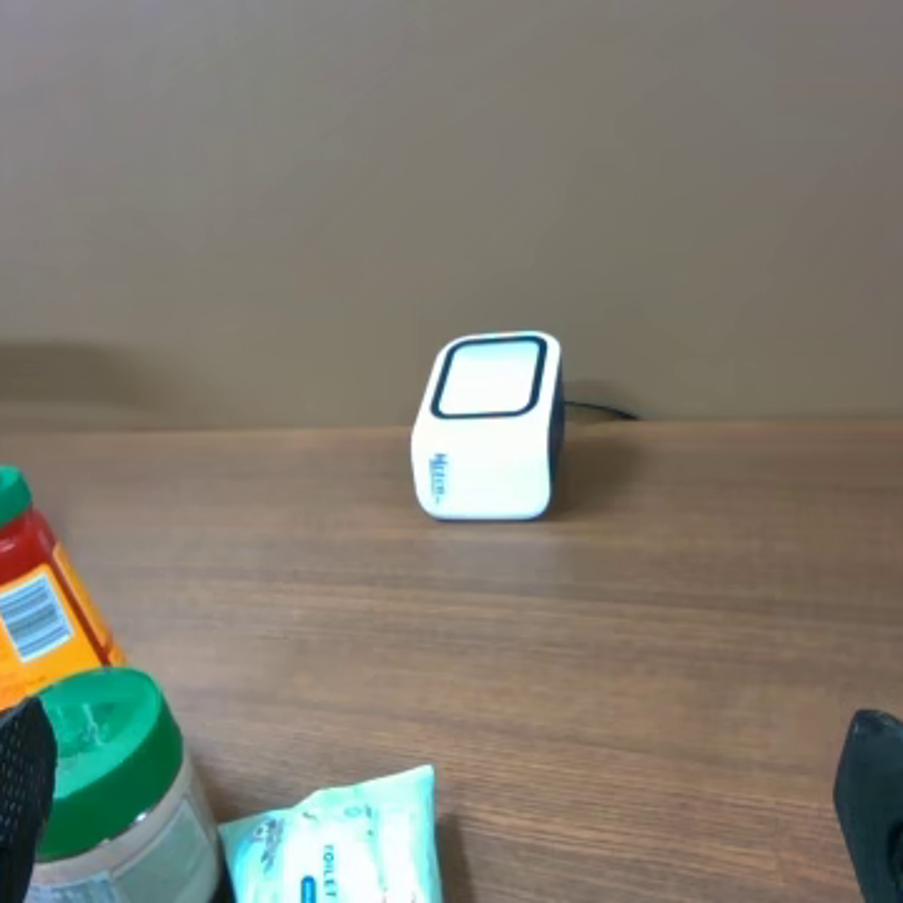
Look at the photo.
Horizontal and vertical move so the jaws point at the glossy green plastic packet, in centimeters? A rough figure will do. Translate 3 cm to the left and 16 cm down.
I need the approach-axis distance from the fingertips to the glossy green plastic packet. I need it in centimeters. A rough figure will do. Approximately 12 cm.
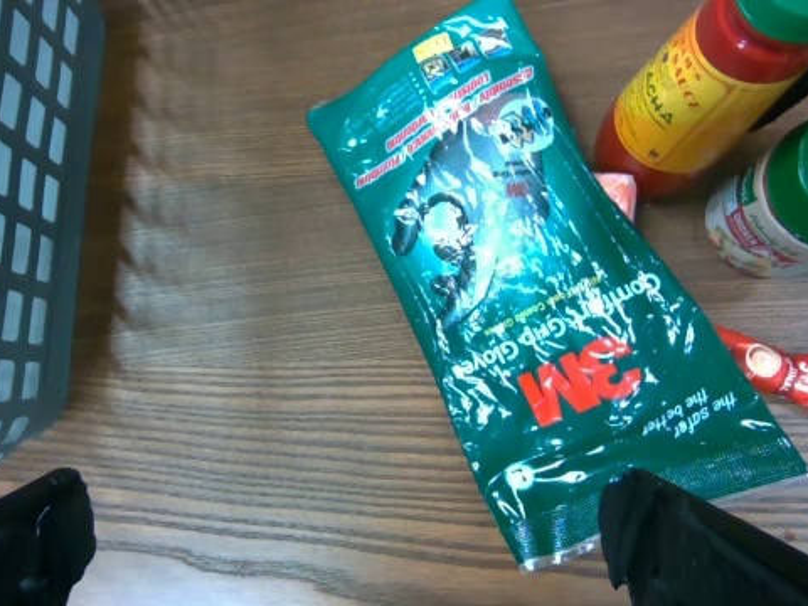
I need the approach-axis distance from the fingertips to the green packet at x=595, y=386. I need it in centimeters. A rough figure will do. Approximately 16 cm.
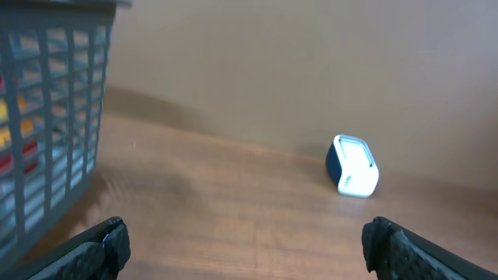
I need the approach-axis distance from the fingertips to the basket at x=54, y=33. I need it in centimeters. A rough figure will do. Approximately 16 cm.
